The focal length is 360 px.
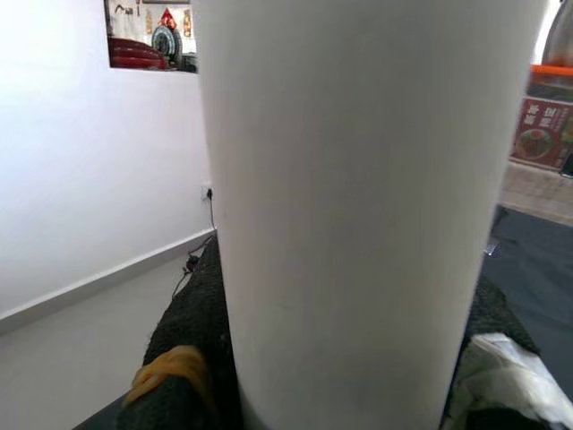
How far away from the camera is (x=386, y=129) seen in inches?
1.99

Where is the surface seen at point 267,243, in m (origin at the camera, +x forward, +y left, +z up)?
(0.060, 0.003, -0.006)

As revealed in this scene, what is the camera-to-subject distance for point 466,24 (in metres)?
0.05

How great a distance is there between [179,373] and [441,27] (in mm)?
67

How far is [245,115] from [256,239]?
0.067 ft

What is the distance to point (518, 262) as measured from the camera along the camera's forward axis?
0.50 meters

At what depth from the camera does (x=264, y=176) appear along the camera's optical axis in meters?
0.06

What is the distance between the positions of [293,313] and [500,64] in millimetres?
48

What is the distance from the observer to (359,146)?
5.1cm

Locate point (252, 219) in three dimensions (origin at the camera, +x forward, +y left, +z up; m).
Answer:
(0.060, 0.006, -0.002)

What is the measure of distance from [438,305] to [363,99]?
0.04 m

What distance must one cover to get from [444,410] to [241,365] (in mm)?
39

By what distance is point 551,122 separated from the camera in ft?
3.40

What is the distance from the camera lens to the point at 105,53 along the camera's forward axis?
1133mm

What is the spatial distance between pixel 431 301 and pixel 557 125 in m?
1.25

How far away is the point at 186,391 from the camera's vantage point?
0.06 metres

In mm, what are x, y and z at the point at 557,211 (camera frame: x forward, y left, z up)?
(1055, -787, -6)

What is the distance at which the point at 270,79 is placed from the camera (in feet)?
0.17
